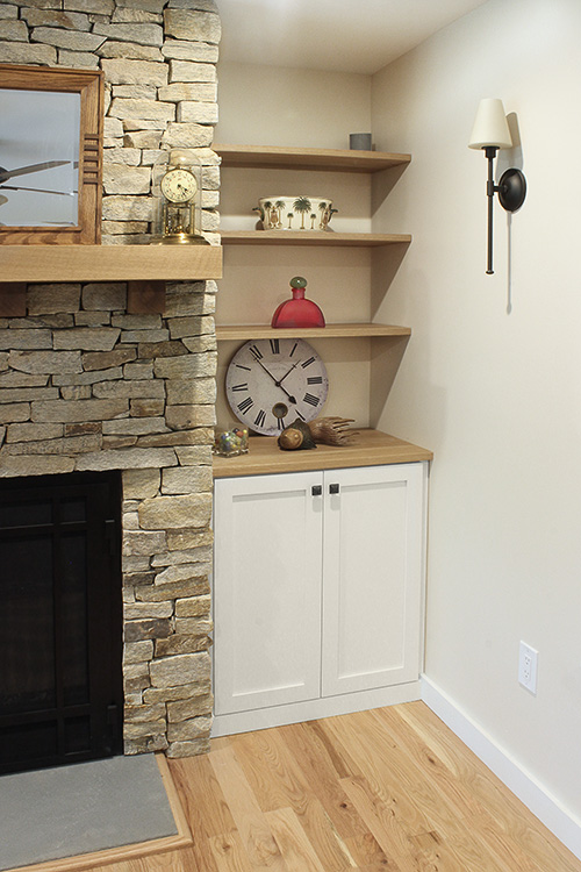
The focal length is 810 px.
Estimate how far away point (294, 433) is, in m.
2.86
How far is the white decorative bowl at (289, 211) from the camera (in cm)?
285.7
